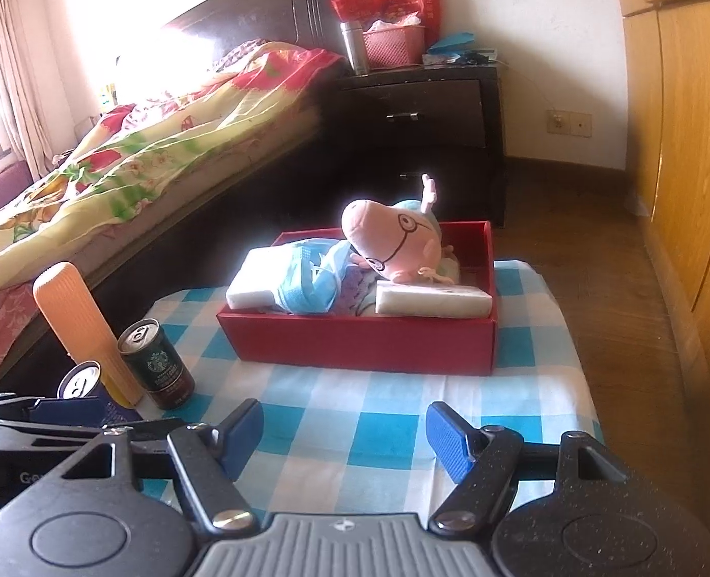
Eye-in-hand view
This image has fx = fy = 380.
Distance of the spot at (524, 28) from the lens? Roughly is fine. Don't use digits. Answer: Ninety-eight centimetres
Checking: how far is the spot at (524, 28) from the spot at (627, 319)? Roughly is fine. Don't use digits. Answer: Ninety-nine centimetres
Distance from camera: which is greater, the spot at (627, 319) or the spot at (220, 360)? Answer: The spot at (627, 319)
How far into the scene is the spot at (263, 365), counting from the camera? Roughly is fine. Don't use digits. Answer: Forty-one centimetres
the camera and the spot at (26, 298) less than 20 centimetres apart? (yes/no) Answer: No
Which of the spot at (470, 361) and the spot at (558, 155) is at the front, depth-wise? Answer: The spot at (470, 361)
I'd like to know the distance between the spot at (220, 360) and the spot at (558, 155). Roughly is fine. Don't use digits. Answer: One hundred thirty-one centimetres
